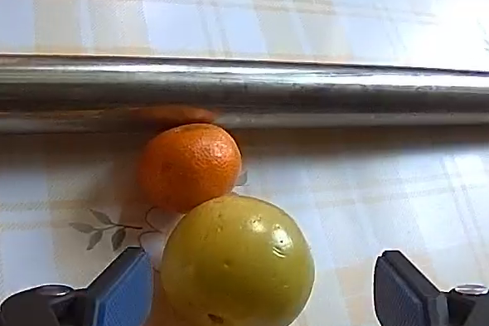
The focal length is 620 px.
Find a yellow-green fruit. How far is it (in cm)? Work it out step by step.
Pixel: (237, 263)
Endpoints: (174, 229), (304, 304)
Apparent size = √((304 - 174)² + (304 - 229)²) = 150 px
Actual size ≈ 4.6 cm
Depth = focal length · actual size / apparent size = 620 · 4.6 / 150 = 19.0 cm
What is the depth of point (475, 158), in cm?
30.1
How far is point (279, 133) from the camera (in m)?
0.26
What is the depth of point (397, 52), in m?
0.32
